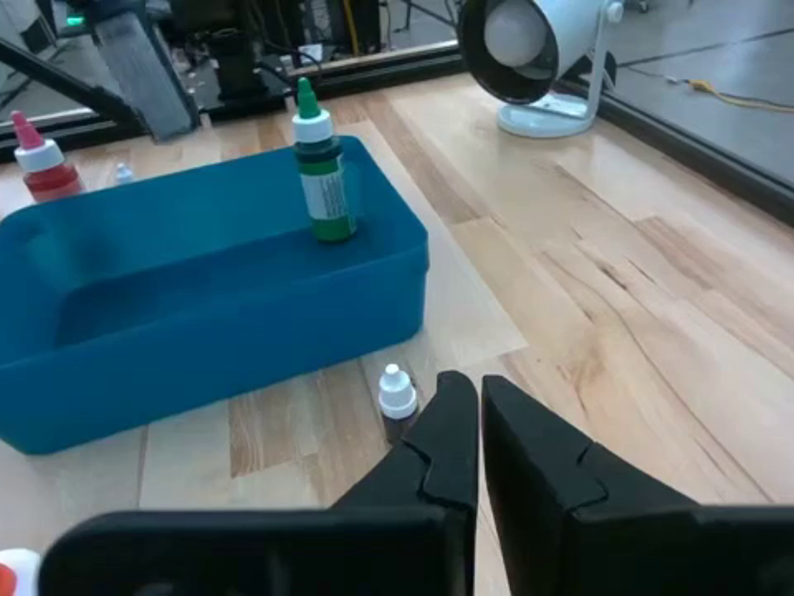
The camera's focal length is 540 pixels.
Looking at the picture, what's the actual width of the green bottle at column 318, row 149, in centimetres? ~3.2 centimeters
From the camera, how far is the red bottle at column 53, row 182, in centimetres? ~39.3 centimeters
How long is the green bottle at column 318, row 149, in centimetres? ~12.0 centimeters
